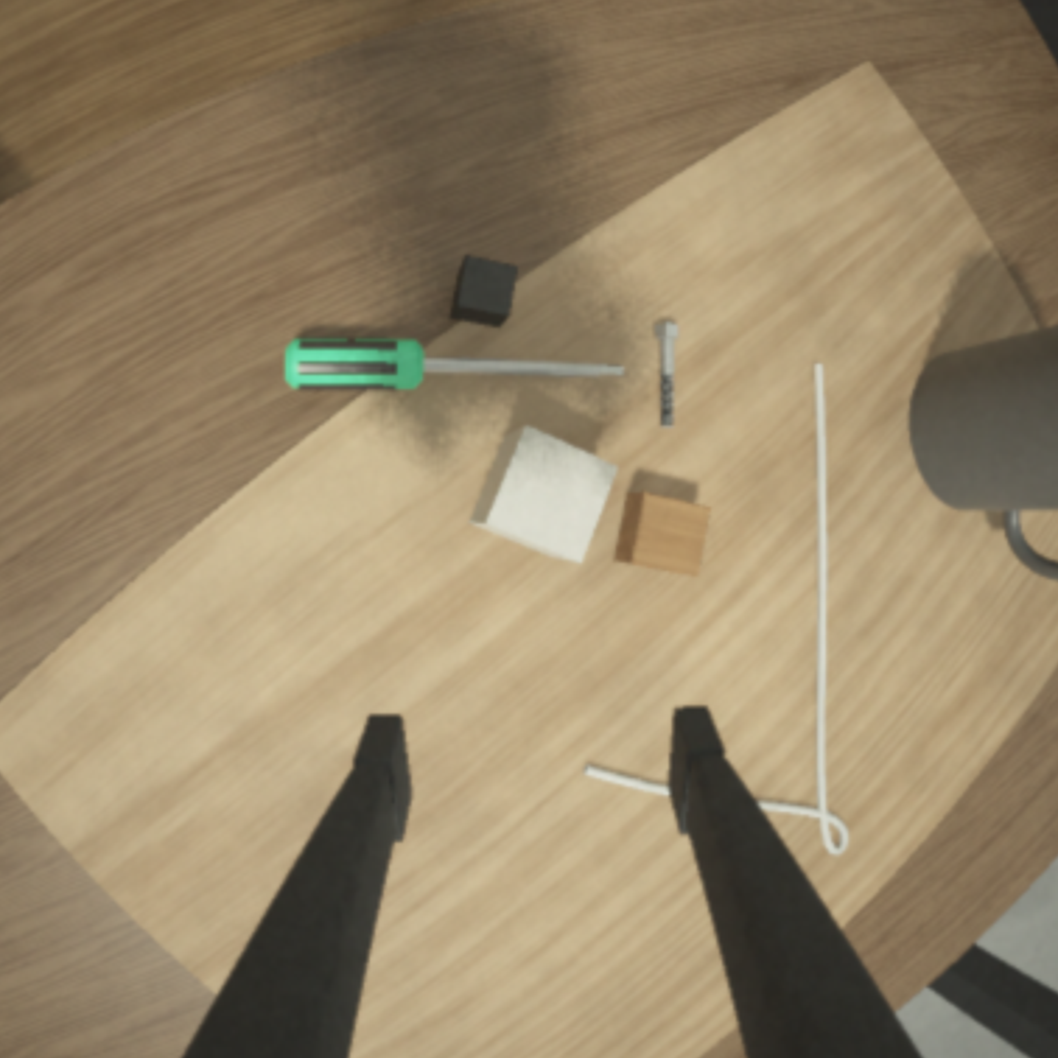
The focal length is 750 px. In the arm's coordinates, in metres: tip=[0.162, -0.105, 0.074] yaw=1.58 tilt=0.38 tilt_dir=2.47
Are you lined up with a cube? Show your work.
Cube: pixel (482, 292)
Spot straight below the gripper: (439, 634)
Gap right in the picture ≈ 0.016 m
Gap up in the picture ≈ 0.130 m
Picture right, in the arm's axes = (cos(yaw), sin(yaw)) = (cos(1.58), sin(1.58)) = (-0.009, 1.000)
Picture up, in the arm's axes = (-sin(yaw), cos(yaw)) = (-1.000, -0.009)
Move = gap right · picture right + gap up · picture up = 0.016 · (-0.009, 1.000) + 0.130 · (-1.000, -0.009) = (-0.130, 0.015) m
Goal = tip + move = (0.162, -0.105) + (-0.130, 0.015) = (0.032, -0.090) m
Length of the move = √((-0.130)² + 0.015²) = 0.131 m
Lined up (within 0.02 m)? 0.131 ≥ 0.02, so no
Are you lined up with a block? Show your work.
Block: pixel (544, 494)
Spot straight below the gripper: (439, 634)
Gap right in the picture ≈ 0.033 m
Gap up in the picture ≈ 0.054 m
Picture right, in the arm's axes = (cos(yaw), sin(yaw)) = (cos(1.58), sin(1.58)) = (-0.009, 1.000)
Picture up, in the arm's axes = (-sin(yaw), cos(yaw)) = (-1.000, -0.009)
Move = gap right · picture right + gap up · picture up = 0.033 · (-0.009, 1.000) + 0.054 · (-1.000, -0.009) = (-0.054, 0.033) m
Goal = tip + move = (0.162, -0.105) + (-0.054, 0.033) = (0.108, -0.072) m
Length of the move = √((-0.054)² + 0.033²) = 0.063 m
Lined up (within 0.02 m)? 0.063 ≥ 0.02, so no
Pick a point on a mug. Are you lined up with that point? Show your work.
Mug: pixel (1039, 435)
Spot straight below the gripper: (439, 634)
Gap right in the picture ≈ 0.239 m
Gap up in the picture ≈ 0.074 m
Picture right, in the arm's axes = (cos(yaw), sin(yaw)) = (cos(1.58), sin(1.58)) = (-0.009, 1.000)
Picture up, in the arm's axes = (-sin(yaw), cos(yaw)) = (-1.000, -0.009)
Move = gap right · picture right + gap up · picture up = 0.239 · (-0.009, 1.000) + 0.074 · (-1.000, -0.009) = (-0.076, 0.238) m
Goal = tip + move = (0.162, -0.105) + (-0.076, 0.238) = (0.086, 0.133) m
Length of the move = √((-0.076)² + 0.238²) = 0.250 m
Lined up (within 0.02 m)? 0.250 ≥ 0.02, so no
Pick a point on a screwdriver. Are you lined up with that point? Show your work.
Screwdriver: pixel (407, 365)
Spot straight below the gripper: (439, 634)
Gap right in the picture ≈ -0.012 m
Gap up in the picture ≈ 0.102 m
Picture right, in the arm's axes = (cos(yaw), sin(yaw)) = (cos(1.58), sin(1.58)) = (-0.009, 1.000)
Picture up, in the arm's axes = (-sin(yaw), cos(yaw)) = (-1.000, -0.009)
Move = gap right · picture right + gap up · picture up = -0.012 · (-0.009, 1.000) + 0.102 · (-1.000, -0.009) = (-0.102, -0.013) m
Goal = tip + move = (0.162, -0.105) + (-0.102, -0.013) = (0.060, -0.118) m
Length of the move = √((-0.102)² + (-0.013)²) = 0.103 m
Lined up (within 0.02 m)? 0.103 ≥ 0.02, so no
